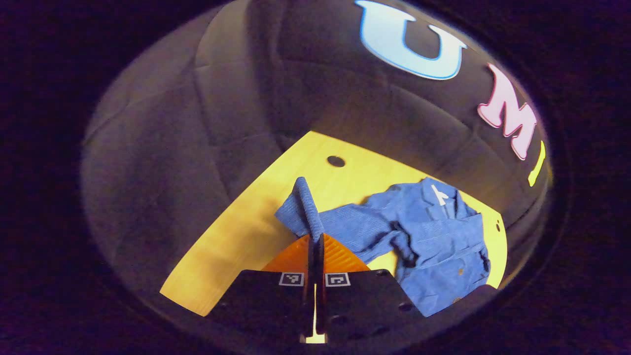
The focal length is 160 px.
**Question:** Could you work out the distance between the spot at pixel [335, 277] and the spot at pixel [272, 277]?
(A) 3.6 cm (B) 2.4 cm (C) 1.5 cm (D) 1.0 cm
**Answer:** A

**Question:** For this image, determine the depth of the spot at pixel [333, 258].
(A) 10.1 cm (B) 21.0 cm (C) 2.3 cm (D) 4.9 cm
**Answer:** A

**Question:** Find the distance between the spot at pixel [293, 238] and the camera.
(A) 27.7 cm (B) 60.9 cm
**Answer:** A

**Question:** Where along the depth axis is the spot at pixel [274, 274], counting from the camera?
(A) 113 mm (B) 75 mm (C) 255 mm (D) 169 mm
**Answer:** B

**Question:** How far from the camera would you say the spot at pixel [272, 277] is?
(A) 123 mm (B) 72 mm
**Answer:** B

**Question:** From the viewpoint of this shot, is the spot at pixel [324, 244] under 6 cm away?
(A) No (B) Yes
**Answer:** A

